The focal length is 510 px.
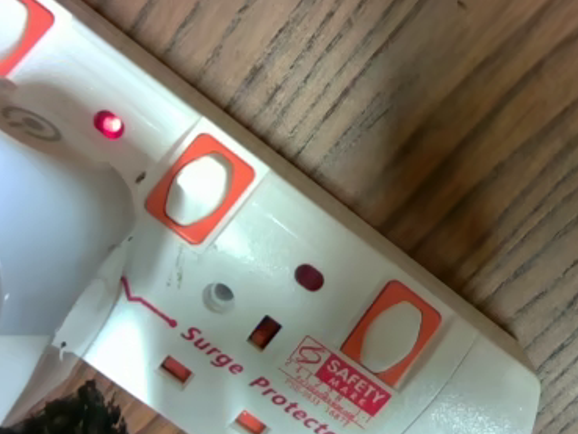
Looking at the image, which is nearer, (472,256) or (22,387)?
(22,387)

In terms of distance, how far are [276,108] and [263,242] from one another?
1.47 inches

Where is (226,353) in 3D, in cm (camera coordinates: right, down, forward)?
(-1.4, 3.2, 12.2)

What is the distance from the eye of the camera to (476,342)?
114 mm

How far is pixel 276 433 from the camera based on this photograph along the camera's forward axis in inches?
4.87

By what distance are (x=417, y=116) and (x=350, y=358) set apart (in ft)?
0.202

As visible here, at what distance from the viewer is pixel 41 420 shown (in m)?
0.082

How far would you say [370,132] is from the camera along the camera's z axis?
129 mm

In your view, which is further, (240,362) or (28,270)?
(240,362)

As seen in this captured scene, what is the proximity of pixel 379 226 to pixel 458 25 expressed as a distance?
0.053m

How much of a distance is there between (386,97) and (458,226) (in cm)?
3.8

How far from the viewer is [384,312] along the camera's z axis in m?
0.115

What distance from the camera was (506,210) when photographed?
0.126m

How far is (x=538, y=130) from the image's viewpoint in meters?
0.120

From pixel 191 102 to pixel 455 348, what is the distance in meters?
0.084

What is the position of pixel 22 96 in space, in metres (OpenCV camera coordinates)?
(-0.049, -0.022, 0.104)

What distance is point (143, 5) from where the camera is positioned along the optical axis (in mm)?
136

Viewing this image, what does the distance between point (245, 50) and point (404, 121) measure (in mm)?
44

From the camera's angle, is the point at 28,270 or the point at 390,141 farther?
the point at 390,141

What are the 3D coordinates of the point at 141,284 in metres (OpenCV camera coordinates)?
(-0.033, 0.016, 0.123)

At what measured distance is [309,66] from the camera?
0.130 meters
